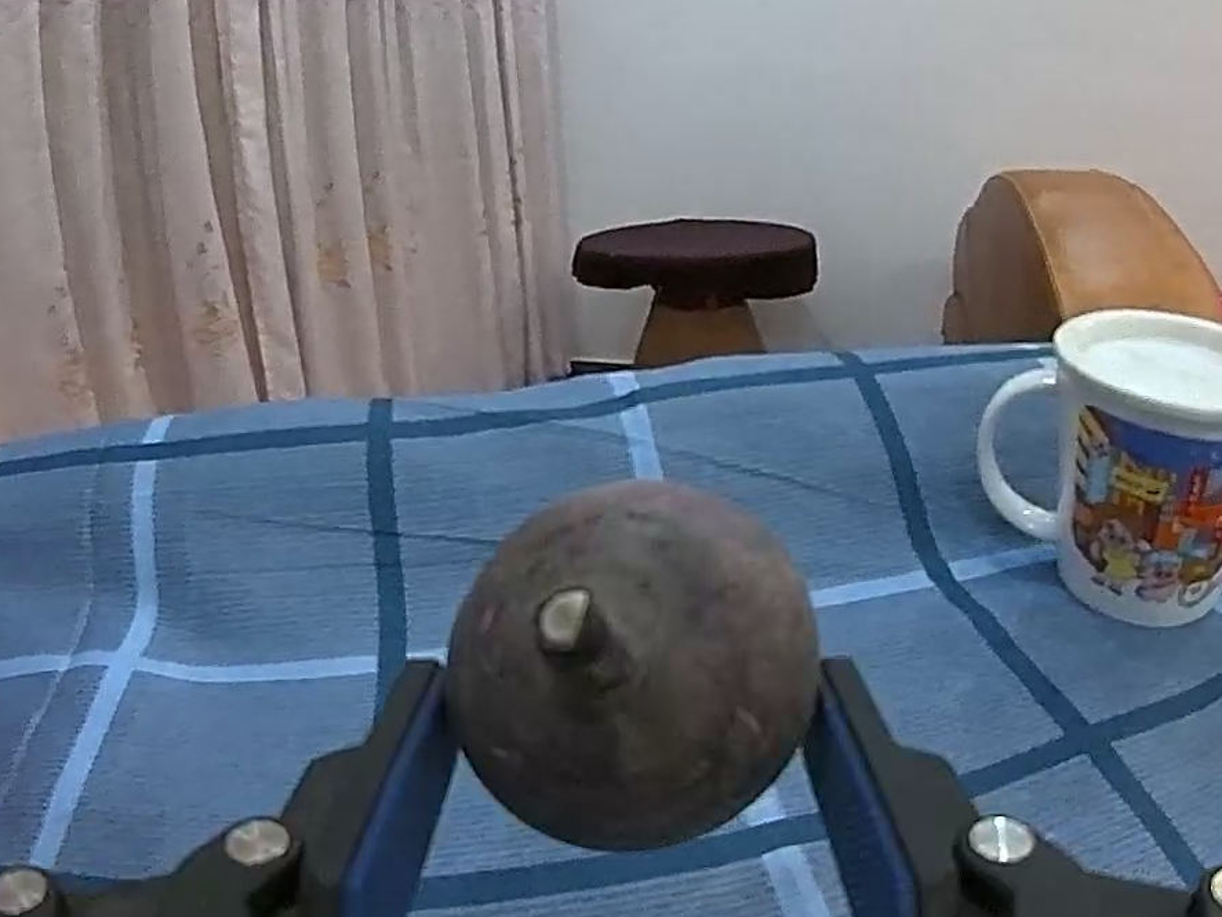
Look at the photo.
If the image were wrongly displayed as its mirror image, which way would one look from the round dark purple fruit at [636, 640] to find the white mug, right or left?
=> Left.
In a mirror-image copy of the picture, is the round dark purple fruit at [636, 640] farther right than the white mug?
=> Yes.
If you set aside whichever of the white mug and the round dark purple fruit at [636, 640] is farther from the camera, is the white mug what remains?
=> No.
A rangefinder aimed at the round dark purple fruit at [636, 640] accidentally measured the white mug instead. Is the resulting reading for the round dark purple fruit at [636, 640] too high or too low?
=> Too high.
